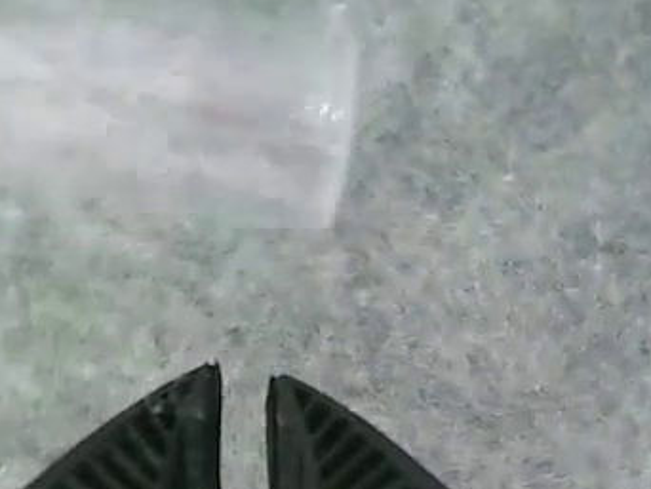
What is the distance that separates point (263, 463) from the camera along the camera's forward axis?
22.5 centimetres

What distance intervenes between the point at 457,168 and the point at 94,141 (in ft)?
0.282

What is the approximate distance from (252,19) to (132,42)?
2.8 cm

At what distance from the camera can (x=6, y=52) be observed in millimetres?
192

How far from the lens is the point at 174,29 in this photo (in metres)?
0.194

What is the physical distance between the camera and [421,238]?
21.1 cm

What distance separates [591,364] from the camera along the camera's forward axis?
0.734 feet

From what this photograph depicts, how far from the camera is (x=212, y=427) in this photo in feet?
0.403

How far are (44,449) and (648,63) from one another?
0.176 meters

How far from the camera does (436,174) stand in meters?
0.207

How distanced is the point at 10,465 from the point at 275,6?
133 mm

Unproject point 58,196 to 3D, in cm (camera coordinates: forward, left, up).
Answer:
(20.1, 6.3, 1.1)

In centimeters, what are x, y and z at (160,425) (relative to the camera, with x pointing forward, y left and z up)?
(12.0, 2.3, -2.5)

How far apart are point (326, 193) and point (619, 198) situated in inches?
2.83

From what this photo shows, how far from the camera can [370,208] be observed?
8.18 inches

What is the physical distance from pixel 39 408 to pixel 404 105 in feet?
0.385

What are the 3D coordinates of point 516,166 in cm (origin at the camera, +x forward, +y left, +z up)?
(20.8, -4.6, 1.9)

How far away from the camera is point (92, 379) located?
213 mm
